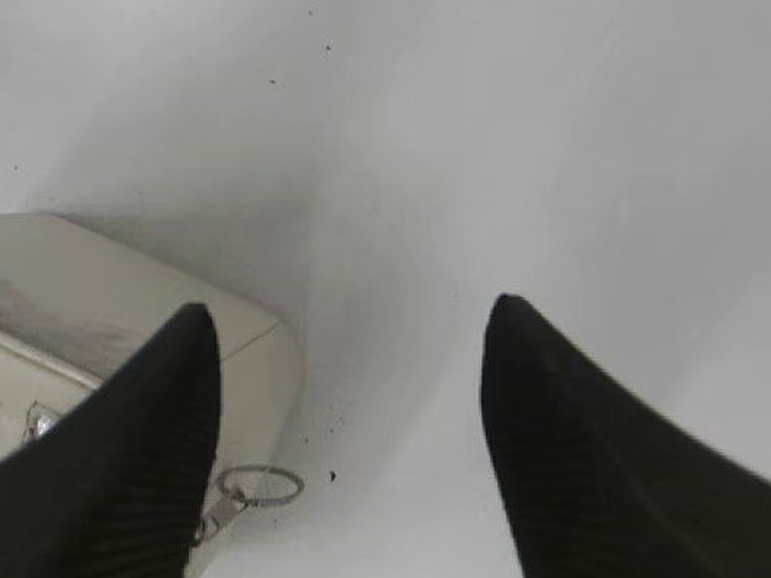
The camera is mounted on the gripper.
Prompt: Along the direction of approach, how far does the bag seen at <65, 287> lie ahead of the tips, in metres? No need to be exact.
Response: 0.14 metres forward.

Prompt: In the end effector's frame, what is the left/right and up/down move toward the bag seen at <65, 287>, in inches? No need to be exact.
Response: The gripper should go 4 inches left and 3 inches down.

